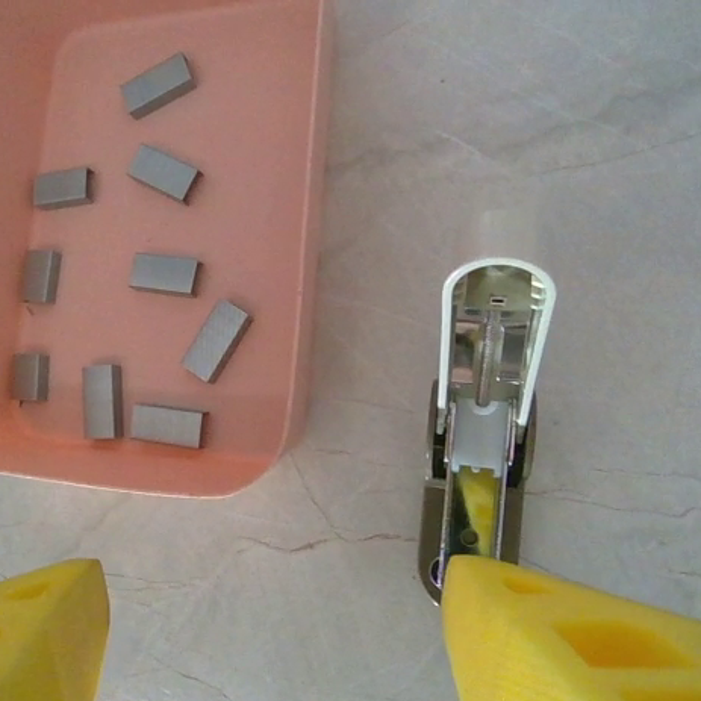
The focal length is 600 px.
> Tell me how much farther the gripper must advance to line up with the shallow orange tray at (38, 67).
194 millimetres
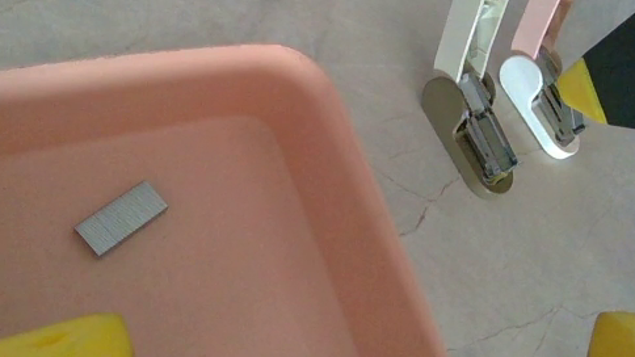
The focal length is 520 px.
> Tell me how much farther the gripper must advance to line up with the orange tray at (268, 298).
76 millimetres
